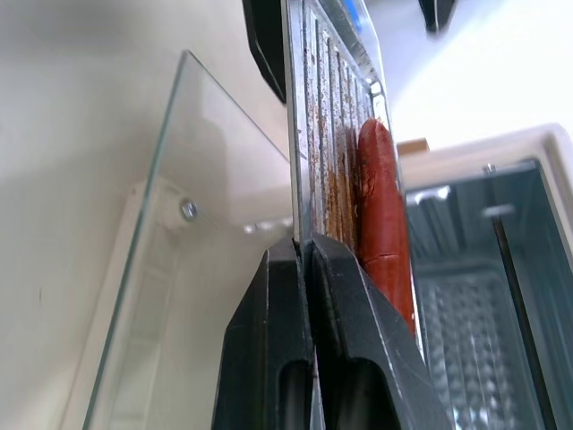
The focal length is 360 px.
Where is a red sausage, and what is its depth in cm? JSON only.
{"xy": [382, 248], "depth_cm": 13.0}
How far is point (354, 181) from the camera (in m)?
0.15
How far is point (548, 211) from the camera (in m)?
0.20
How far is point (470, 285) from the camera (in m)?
0.34
